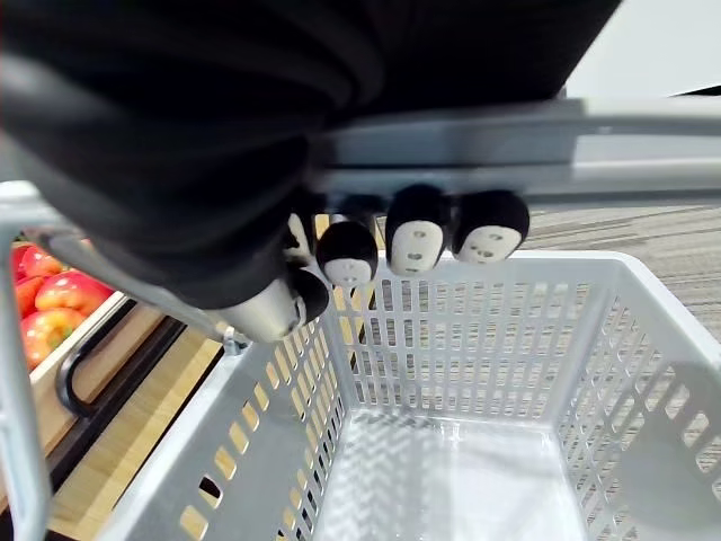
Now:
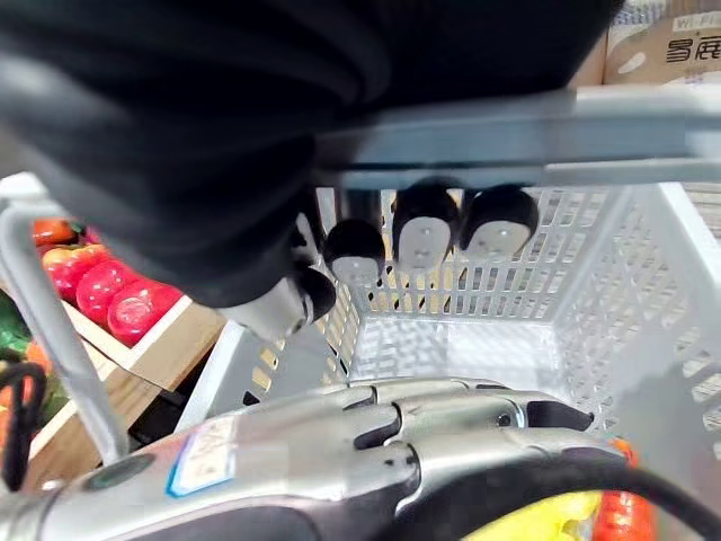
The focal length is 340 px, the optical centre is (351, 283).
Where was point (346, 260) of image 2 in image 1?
moved
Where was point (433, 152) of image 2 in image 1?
moved
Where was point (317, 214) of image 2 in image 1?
on the gripper
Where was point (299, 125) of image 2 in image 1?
on the gripper
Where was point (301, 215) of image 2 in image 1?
on the gripper
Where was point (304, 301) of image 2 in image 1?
on the gripper
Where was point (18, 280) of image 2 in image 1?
out of view
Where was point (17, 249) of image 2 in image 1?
out of view
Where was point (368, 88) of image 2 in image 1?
on the gripper
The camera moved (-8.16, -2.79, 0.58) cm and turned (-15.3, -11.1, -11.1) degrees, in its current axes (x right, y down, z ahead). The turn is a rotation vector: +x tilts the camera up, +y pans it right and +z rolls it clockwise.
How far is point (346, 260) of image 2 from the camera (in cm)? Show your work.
Same point in image 1: it moved, so can't triangulate
Depth ~ 9.0 cm
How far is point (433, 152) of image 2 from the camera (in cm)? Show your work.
Same point in image 1: it moved, so can't triangulate
Depth ~ 7.0 cm
